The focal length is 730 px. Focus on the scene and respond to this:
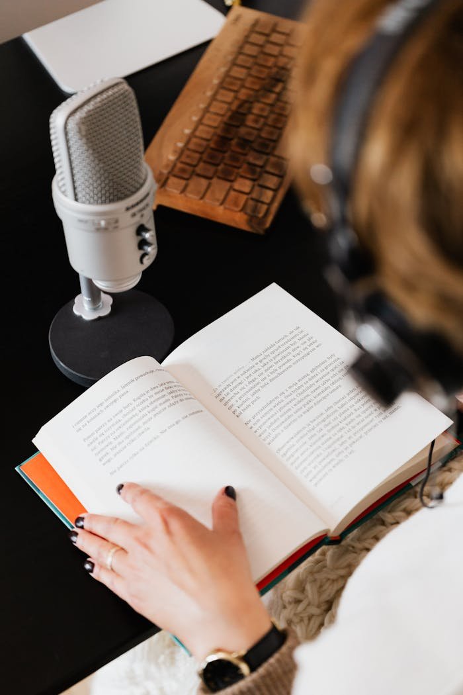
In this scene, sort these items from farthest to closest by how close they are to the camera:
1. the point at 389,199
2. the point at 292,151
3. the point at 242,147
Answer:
the point at 242,147
the point at 292,151
the point at 389,199

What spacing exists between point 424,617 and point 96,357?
435mm

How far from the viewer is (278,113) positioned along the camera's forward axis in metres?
1.02

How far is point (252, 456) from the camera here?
2.39ft

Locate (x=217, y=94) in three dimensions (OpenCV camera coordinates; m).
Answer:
(-0.02, -0.36, 1.03)

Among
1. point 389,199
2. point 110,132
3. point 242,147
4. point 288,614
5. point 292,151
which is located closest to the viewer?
point 389,199

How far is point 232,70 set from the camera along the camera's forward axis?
3.47 feet

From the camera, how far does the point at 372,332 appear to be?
1.46 ft

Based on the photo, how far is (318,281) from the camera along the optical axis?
91 cm

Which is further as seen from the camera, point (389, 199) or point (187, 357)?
point (187, 357)

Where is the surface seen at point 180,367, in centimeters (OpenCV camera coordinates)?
(-6, 2, 81)

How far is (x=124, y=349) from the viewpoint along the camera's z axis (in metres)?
0.83

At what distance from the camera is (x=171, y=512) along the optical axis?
26.0 inches

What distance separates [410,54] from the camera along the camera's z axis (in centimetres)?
32

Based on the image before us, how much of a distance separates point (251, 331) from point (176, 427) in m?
0.17

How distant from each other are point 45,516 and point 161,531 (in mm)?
132

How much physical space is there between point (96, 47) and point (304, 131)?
883 mm

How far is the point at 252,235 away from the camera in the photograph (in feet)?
3.13

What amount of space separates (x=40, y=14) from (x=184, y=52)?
46 centimetres

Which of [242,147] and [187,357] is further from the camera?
[242,147]

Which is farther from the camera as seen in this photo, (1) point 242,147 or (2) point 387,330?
(1) point 242,147

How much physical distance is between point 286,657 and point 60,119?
488 mm

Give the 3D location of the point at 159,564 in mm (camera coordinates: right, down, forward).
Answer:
(-65, 194, 653)
